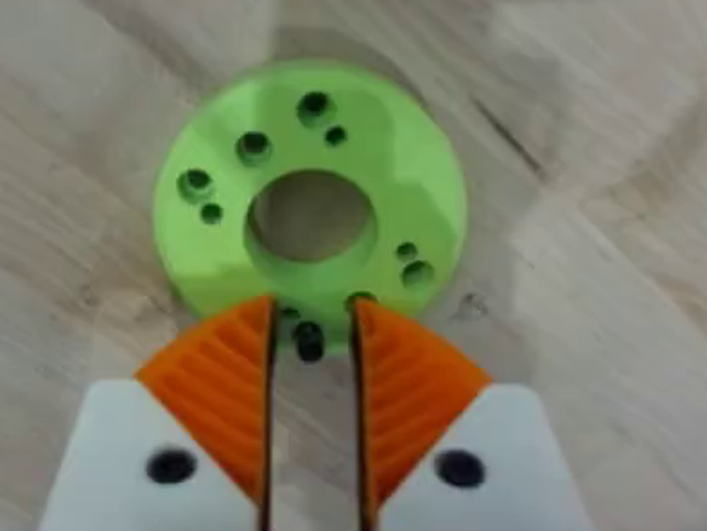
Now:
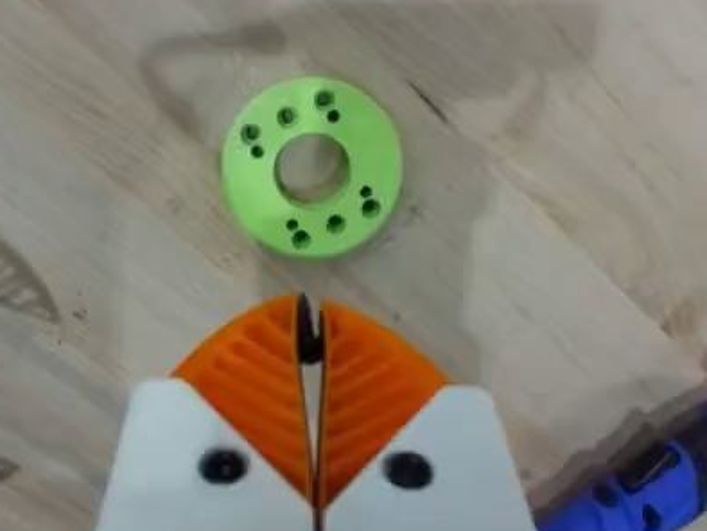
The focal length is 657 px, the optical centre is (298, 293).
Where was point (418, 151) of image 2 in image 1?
[485, 212]
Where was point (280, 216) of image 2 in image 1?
hidden
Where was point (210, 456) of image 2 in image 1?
on the gripper
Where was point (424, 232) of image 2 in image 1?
[484, 328]
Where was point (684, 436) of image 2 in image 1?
out of view
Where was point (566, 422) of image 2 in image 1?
out of view
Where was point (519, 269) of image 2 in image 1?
[624, 378]
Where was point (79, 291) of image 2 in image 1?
out of view
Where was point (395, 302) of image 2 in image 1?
hidden
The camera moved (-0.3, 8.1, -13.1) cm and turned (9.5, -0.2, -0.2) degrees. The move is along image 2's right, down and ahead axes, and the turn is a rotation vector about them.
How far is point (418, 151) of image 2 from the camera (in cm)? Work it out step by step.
Match in image 1: (485, 212)
Lens distortion: small
Corrected for the turn = (485, 212) rotated by (-9.5, 0.2, 0.2) degrees = (486, 322)
Disparity in y = 322 - 151 = 171 px
Pixels from centre = 322 - 293 = 29 px
Depth = (focal length · move down - pixels from centre · move ahead) / disparity = (657 · 8.1 - 29 · (-13.1)) / 171 = (5321.7 - (-379.9)) / 171 = 5701.6 / 171 = 33.3 cm
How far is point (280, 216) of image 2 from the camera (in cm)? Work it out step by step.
Match in image 1: hidden, so can't triangulate
Estimated depth ≈ 32.5 cm
